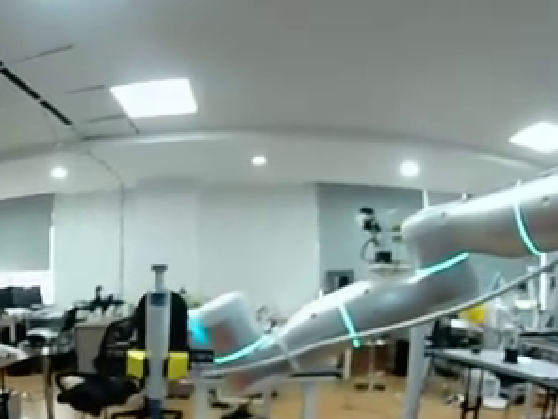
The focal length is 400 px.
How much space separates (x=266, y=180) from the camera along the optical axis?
5.443 m

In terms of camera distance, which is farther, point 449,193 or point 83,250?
point 449,193

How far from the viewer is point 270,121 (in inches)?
146.96

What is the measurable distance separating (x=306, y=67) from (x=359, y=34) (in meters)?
0.533

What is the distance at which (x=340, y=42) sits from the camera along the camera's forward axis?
7.908ft

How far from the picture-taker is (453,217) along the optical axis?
0.572m

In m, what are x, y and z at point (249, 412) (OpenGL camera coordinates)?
(-0.164, -1.401, -2.534)

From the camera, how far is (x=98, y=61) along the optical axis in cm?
238.2

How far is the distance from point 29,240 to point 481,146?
597.9 centimetres

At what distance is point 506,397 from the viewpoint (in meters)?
3.391

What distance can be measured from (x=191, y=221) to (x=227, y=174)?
0.779 m

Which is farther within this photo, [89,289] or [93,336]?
[89,289]

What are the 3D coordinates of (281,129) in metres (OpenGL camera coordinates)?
(0.052, 0.775, -3.834)

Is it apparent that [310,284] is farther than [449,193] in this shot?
No

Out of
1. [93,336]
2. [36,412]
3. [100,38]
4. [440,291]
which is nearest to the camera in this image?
[440,291]

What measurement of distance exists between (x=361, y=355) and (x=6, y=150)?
4.765 metres

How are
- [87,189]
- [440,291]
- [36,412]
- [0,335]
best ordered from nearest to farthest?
[440,291], [36,412], [0,335], [87,189]

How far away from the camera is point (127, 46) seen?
2275 mm

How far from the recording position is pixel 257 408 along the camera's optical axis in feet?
9.134

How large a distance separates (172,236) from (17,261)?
2383 mm

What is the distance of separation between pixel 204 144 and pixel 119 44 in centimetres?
175.4

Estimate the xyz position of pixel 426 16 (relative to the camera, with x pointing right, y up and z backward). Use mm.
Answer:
(911, 1162, -2042)

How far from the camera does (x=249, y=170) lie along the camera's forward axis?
16.328ft
